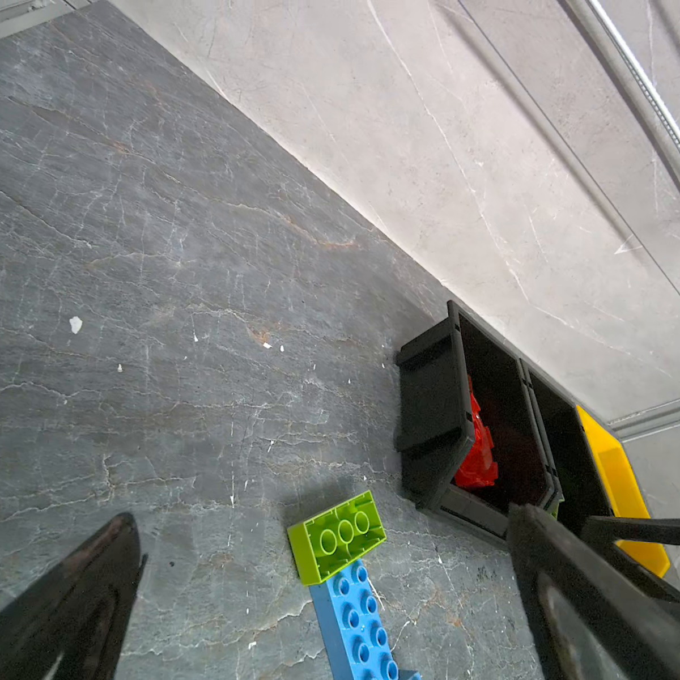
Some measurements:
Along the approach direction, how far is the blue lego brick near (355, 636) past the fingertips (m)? 0.060 m from the fingertips.
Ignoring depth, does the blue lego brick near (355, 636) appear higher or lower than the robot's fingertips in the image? In the image, the blue lego brick near (355, 636) appears lower than the robot's fingertips.
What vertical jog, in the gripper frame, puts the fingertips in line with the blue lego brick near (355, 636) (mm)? The up/down move of the end effector in its own frame that lines it up with the blue lego brick near (355, 636) is 164 mm down.
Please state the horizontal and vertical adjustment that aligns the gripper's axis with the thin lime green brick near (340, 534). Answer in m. Move 0.008 m to the right and 0.142 m down.
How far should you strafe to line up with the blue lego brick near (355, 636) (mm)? Should be 16 mm to the right.
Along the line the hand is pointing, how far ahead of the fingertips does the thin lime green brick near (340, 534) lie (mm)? 104 mm ahead.
